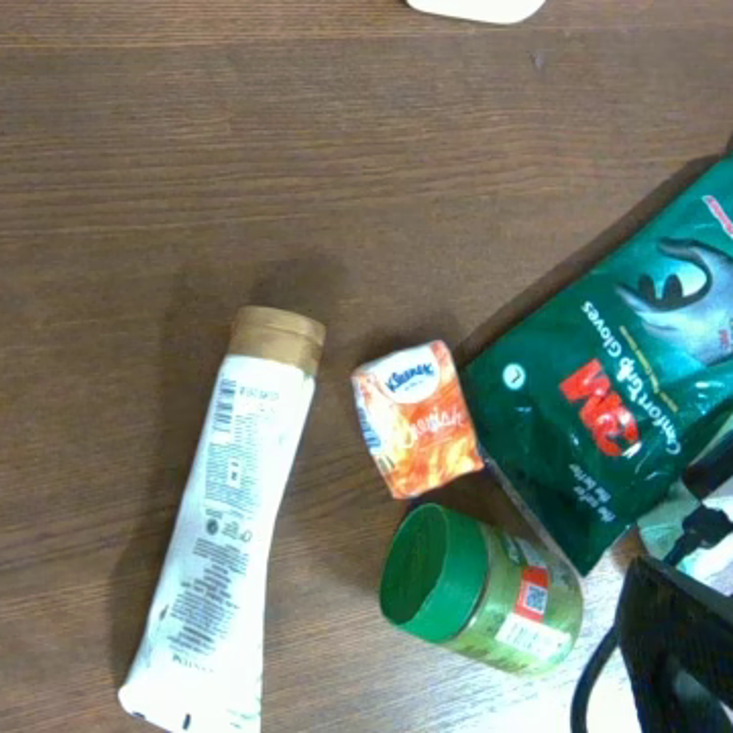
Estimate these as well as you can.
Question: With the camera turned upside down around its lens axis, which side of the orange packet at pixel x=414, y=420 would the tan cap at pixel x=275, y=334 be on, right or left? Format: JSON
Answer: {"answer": "right"}

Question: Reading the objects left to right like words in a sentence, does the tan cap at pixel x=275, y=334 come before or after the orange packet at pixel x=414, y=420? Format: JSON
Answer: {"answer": "before"}

